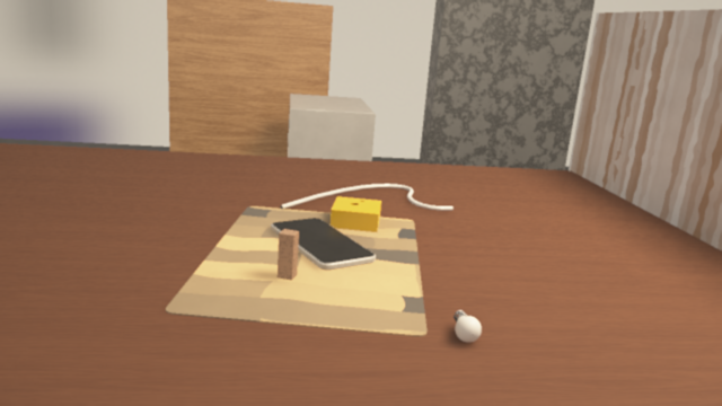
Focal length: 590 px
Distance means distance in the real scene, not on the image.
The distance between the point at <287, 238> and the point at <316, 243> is 4.3 inches.
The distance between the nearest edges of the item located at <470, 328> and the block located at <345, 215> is 10.5 inches.
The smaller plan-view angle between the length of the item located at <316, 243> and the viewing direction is 33 deg.
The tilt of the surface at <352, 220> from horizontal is 90 deg.
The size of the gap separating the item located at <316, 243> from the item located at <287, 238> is 1.3 inches.
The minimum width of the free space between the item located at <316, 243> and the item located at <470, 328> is 6.4 inches.
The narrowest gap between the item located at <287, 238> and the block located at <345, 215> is 6.7 inches.
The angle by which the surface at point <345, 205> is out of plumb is 89 deg.
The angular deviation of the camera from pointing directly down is 73 deg.
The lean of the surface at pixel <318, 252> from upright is 89 deg.
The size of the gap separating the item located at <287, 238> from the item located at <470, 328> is 7.2 inches.
